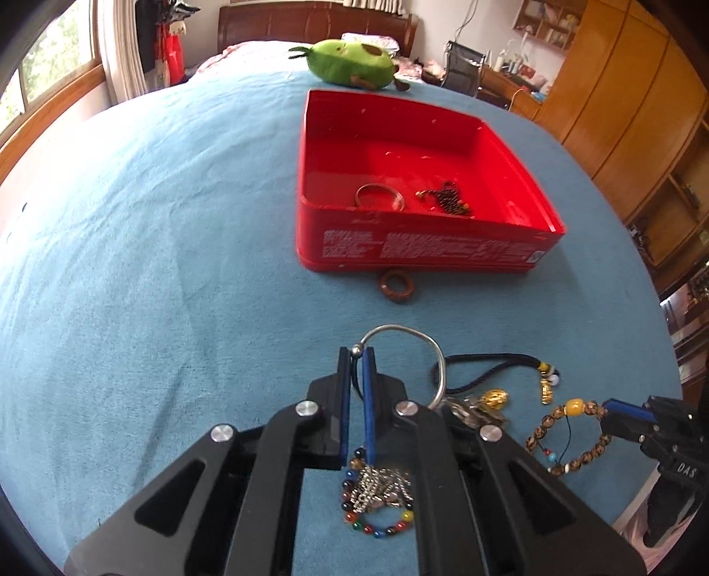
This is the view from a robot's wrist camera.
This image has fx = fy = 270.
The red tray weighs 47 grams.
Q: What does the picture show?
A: A gripper reaches over a blue cloth scattered with bracelets and other jewellery, with an open tray holding a few pieces and a bedroom behind.
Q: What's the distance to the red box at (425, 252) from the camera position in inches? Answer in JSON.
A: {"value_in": 8}
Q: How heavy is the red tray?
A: 47 grams
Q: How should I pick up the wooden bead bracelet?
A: Grip it gently by a few beads and avoid pulling the string.
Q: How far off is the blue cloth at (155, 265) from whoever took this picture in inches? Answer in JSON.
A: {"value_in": 7}
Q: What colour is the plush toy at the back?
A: Mostly green
